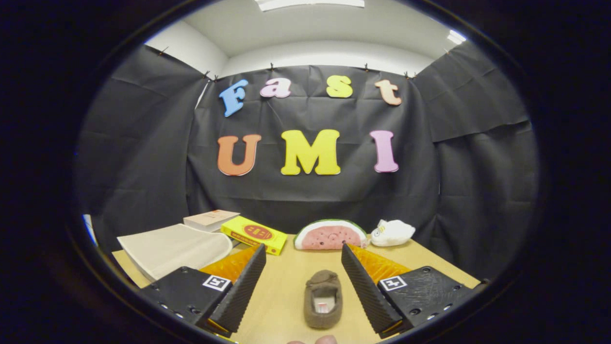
Prompt: the depth at the small white plush at (392, 232)?
Response: 51.6 cm

Prompt: the depth at the spot at pixel (328, 108)?
Response: 94.2 cm

Prompt: the depth at the spot at pixel (324, 69)?
Response: 95.6 cm

Prompt: the depth at the yellow box at (254, 234)?
Response: 56.3 cm

Prompt: the depth at the watermelon-slice plush at (329, 235)?
Response: 55.9 cm

Prompt: the depth at the pale book at (210, 219)?
Response: 59.6 cm

Prompt: What depth does the camera see the spot at pixel (259, 127) at?
Response: 98.0 cm

Prompt: Measure the pale book at (210, 219) to the spot at pixel (326, 135), straight line.
Response: 83.4 cm

